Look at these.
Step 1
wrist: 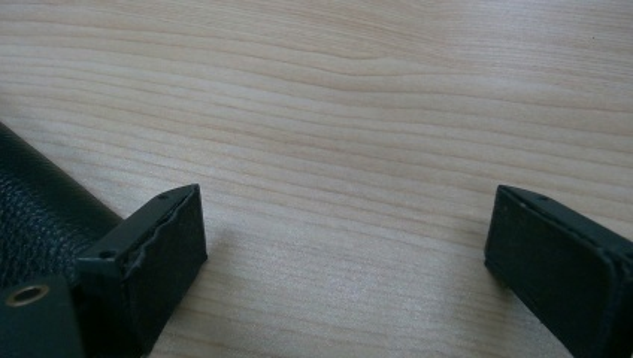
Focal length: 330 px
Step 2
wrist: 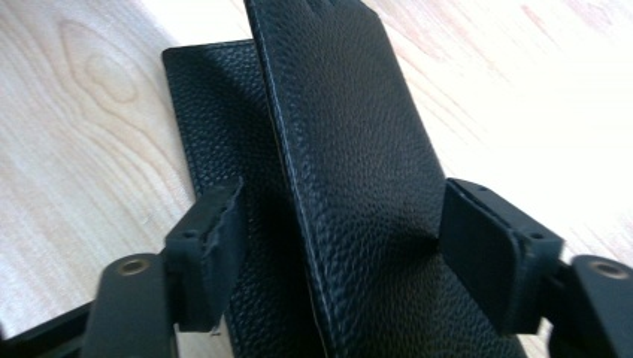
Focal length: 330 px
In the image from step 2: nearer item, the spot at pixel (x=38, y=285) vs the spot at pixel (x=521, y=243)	spot at pixel (x=521, y=243)
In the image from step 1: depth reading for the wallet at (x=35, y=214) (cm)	7.8
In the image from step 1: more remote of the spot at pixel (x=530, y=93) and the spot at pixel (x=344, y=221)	spot at pixel (x=530, y=93)
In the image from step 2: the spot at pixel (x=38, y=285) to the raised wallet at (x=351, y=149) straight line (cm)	10.6
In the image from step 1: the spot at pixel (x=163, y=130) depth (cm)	12.2
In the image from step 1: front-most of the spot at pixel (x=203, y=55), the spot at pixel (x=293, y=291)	spot at pixel (x=293, y=291)
